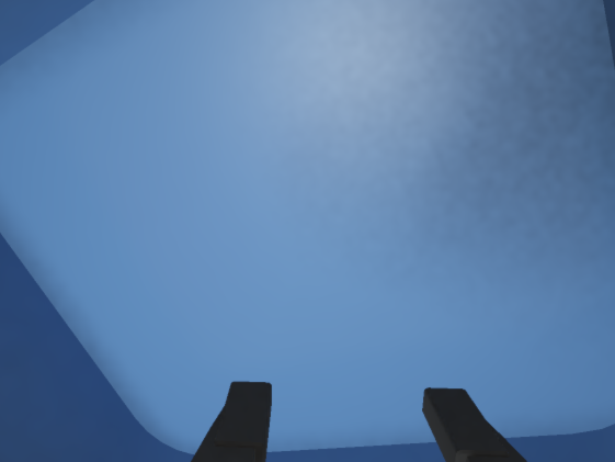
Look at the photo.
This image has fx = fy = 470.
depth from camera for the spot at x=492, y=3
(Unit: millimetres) 160 mm
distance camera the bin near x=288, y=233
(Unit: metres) 0.218 m
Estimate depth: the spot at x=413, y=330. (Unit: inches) 8.9 in
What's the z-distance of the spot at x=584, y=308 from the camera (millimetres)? 199 mm
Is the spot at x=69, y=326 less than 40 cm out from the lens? yes
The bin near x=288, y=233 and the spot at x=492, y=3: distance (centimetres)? 11.6 cm
